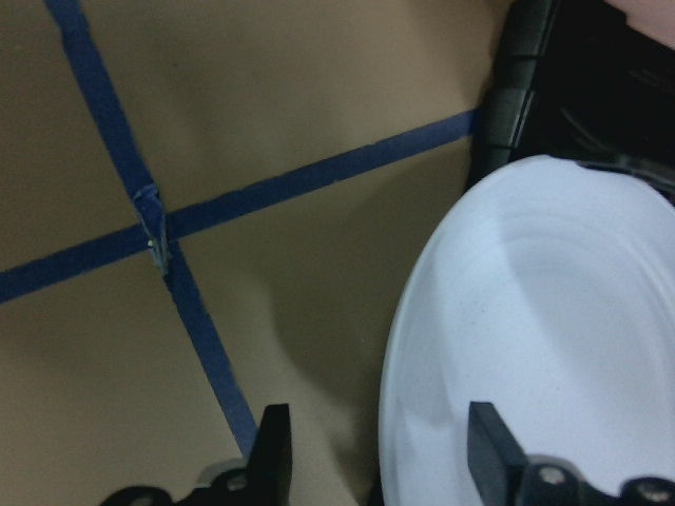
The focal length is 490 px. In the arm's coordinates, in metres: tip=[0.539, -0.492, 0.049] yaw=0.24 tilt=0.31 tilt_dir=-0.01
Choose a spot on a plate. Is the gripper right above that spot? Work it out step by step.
Plate: pixel (535, 311)
Where the gripper would land: (335, 369)
Offset right in the image ≈ 0.082 m
Offset up in the image ≈ 0.023 m
Image right, in the arm's axes = (cos(yaw), sin(yaw)) = (cos(0.24), sin(0.24)) = (0.971, 0.238)
Image up, in the arm's axes = (-sin(yaw), cos(yaw)) = (-0.238, 0.971)
Move = offset right × image right + offset up × image up = 0.082 × (0.971, 0.238) + 0.023 × (-0.238, 0.971) = (0.074, 0.042) m
Target = tip + move = (0.539, -0.492) + (0.074, 0.042) = (0.613, -0.450) m
Length of the move = √(0.074² + 0.042²) = 0.085 m
Lined up (within 0.02 m)? 0.085 ≥ 0.02, so no
